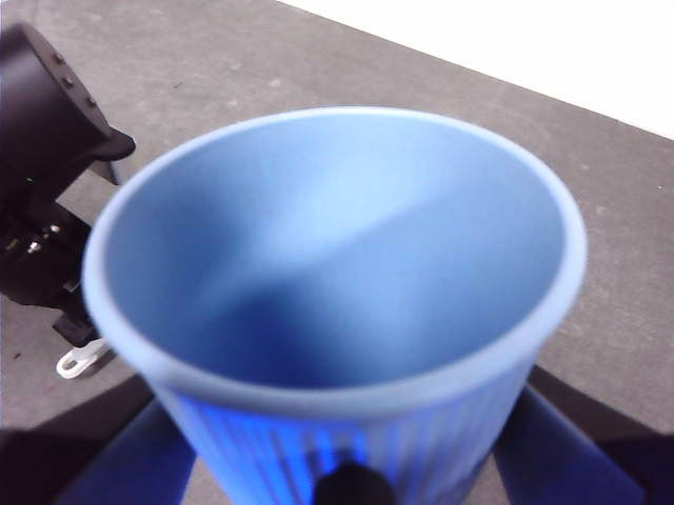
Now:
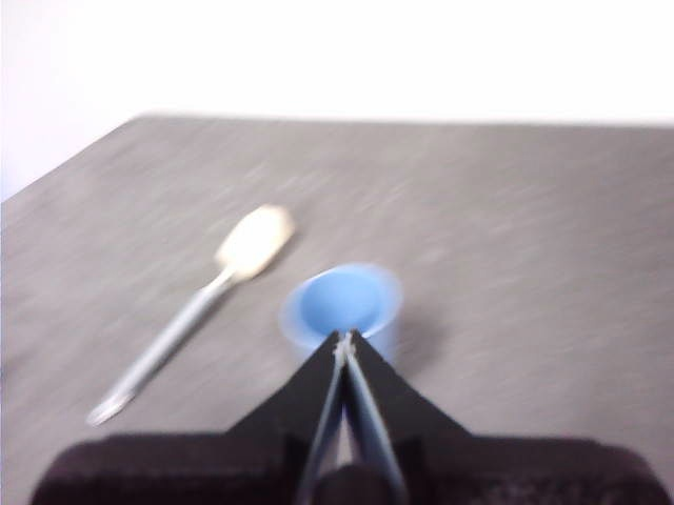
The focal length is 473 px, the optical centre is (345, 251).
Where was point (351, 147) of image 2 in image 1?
[412, 92]
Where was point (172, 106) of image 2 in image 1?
out of view
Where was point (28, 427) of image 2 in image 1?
out of view
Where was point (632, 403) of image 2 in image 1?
out of view
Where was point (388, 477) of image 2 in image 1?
on the gripper
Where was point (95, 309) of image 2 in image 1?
hidden
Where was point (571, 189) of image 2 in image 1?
[660, 230]
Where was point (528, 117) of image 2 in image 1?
[622, 119]
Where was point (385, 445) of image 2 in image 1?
on the gripper
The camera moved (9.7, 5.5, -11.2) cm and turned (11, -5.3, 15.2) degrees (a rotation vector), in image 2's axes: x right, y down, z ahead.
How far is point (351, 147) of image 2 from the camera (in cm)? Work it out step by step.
In image 1: (412, 92)
Lens distortion: small
With the camera's turn undone = (412, 92) rotated by (-11, 5.3, -15.2) degrees = (422, 169)
Parallax in x = 422 − 351 = 71 px
Pixels from centre = 422 − 345 = 77 px
Depth = (focal length × move right − pixels from centre × move ahead) ÷ parallax = (473 × 9.7 − 77 × (-11.2)) ÷ 71 = (4588.1 − (-862.4)) ÷ 71 = 5450.5 ÷ 71 = 76.8 cm
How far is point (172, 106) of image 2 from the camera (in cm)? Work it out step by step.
In image 1: out of view, so can't triangulate
Estimated depth ≈ 98.7 cm
